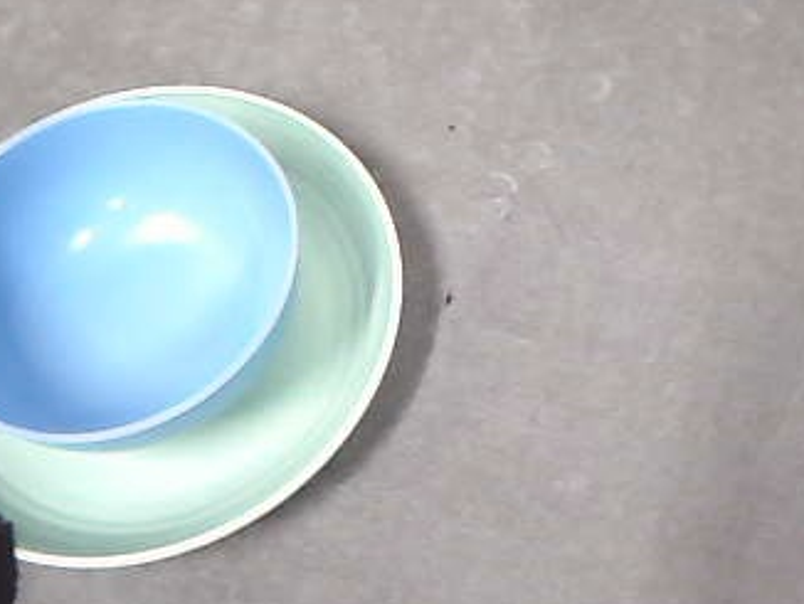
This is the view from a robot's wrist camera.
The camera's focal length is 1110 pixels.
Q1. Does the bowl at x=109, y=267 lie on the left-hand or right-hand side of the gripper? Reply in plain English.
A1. The bowl is positioned to the gripper's left.

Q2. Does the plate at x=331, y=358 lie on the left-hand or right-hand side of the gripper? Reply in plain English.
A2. The plate is positioned to the gripper's left.

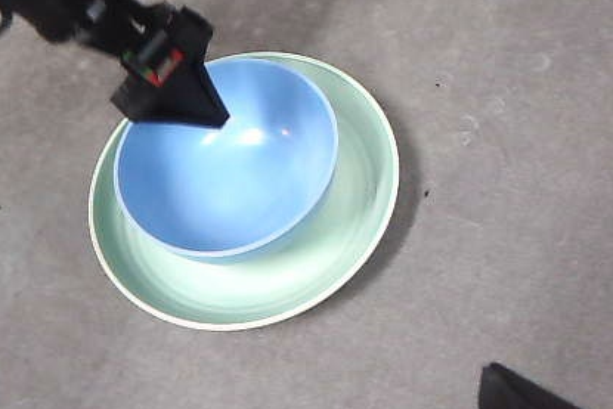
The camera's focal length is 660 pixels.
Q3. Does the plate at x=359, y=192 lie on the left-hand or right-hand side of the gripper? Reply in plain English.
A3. The plate is positioned to the gripper's right.

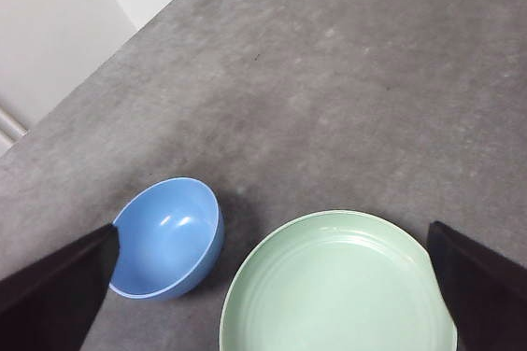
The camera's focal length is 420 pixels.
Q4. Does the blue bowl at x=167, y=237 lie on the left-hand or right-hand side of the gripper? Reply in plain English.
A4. The blue bowl is positioned to the gripper's left.

